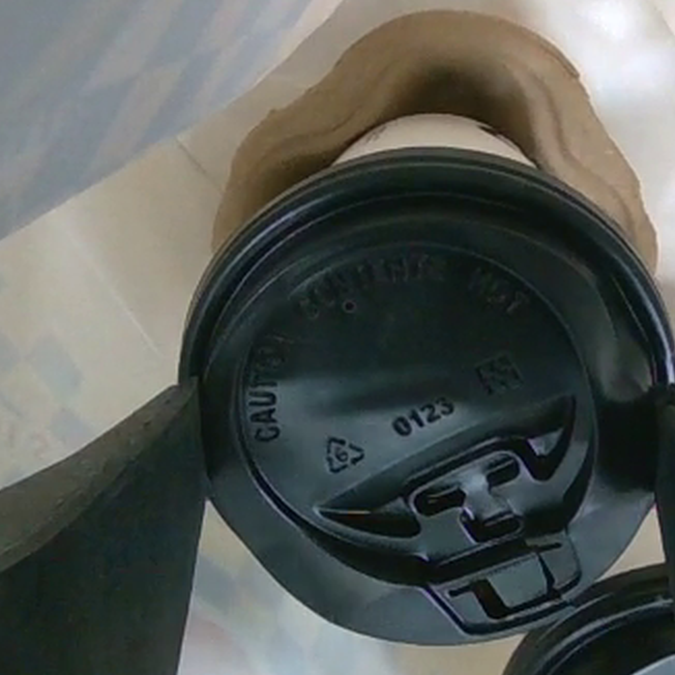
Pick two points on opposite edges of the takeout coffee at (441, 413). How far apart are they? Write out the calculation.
Real size ≈ 8.1 cm
Edges: (376, 154), (497, 636)
Size in the image = √((497 − 376)² + (636 − 154)²) = 497 px
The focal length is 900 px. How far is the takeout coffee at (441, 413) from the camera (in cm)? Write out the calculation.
Depth = focal length × real size / size in the image = 900 × 8.1 / 497 = 14.7 cm
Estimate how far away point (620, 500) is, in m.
0.143
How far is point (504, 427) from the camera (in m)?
0.141
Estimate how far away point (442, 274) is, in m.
0.135
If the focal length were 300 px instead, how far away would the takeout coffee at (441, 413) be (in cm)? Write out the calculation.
Depth = focal length × real size / size in the image = 300 × 8.1 / 497 = 4.9 cm
